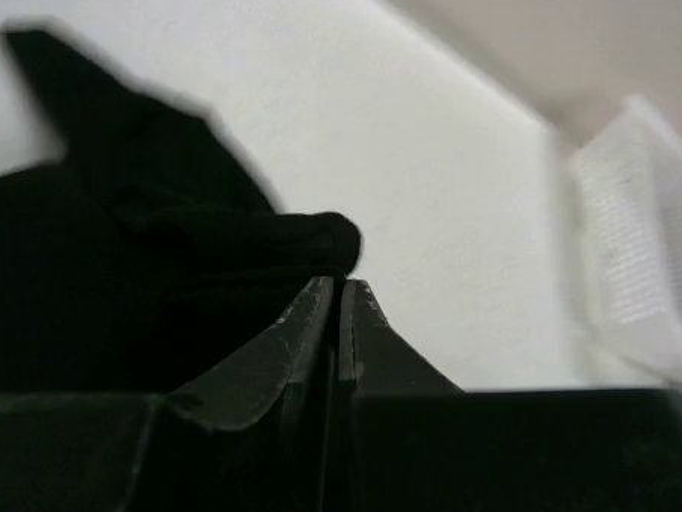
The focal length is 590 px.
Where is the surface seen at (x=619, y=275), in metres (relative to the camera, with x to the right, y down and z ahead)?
(0.323, 0.022, 0.673)

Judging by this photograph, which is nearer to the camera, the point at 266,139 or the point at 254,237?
the point at 254,237

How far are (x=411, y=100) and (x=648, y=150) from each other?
15.98 inches

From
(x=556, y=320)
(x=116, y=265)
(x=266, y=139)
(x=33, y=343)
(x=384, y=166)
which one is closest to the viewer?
(x=33, y=343)

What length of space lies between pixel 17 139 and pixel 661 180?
2.752ft

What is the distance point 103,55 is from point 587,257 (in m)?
0.593

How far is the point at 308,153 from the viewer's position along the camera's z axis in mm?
465

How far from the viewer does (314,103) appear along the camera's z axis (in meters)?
0.488

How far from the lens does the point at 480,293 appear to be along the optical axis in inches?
21.98

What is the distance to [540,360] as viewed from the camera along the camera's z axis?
0.591 meters

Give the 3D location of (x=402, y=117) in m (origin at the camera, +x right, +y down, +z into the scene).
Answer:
(0.060, -0.135, 0.564)

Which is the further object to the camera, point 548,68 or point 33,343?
point 548,68

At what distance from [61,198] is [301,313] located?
0.204 m

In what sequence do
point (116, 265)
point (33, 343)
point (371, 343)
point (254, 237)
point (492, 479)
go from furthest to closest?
point (254, 237) > point (116, 265) > point (33, 343) > point (371, 343) > point (492, 479)

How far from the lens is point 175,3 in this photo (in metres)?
0.423

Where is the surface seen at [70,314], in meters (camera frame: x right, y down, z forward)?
(-0.114, 0.025, 0.251)

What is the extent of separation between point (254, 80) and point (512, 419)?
1.474ft

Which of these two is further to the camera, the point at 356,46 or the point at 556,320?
the point at 556,320

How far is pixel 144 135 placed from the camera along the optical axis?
13.48 inches

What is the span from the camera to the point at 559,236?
2.289 ft

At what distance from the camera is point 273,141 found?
0.445m

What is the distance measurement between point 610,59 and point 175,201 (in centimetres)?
61.2

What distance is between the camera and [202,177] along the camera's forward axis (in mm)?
350
